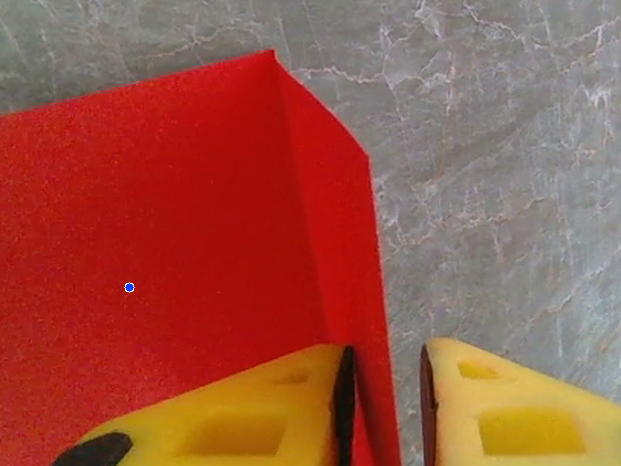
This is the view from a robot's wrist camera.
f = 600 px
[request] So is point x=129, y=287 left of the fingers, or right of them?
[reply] Horizontally, point x=129, y=287 is offset from the gripper to the left.
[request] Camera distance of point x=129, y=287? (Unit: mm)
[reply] Point x=129, y=287 has a depth from the camera of 112 mm.
